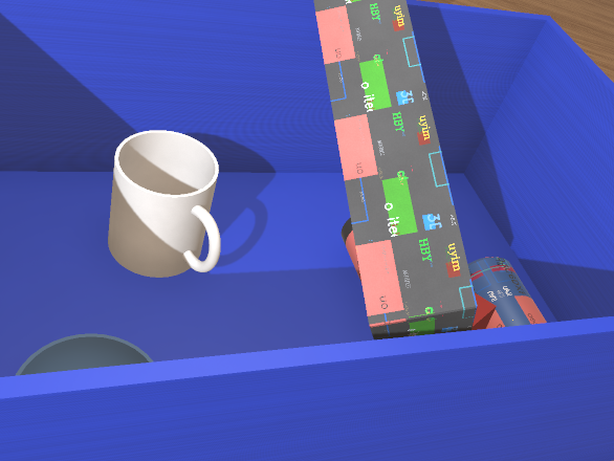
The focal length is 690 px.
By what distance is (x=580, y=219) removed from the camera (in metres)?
0.699

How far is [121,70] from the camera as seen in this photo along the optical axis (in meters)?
0.638

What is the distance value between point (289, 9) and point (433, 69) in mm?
185

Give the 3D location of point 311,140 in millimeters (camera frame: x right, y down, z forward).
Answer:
(5, -99, 768)

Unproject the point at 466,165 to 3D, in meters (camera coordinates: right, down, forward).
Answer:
(0.202, -0.083, 0.874)

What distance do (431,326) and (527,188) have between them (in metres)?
0.442

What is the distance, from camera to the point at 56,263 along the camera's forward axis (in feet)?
2.029

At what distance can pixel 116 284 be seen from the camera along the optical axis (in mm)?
619

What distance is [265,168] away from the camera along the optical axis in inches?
30.64

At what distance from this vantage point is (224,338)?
0.607 m

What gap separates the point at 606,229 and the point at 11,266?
55.2 cm

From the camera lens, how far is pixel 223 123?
715 millimetres

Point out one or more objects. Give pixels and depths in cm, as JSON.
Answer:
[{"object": "box", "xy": [387, 139], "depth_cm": 40.0}, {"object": "mug", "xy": [157, 219], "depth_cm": 58.5}]

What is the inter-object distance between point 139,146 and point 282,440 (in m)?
0.330

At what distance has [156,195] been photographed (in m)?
0.567
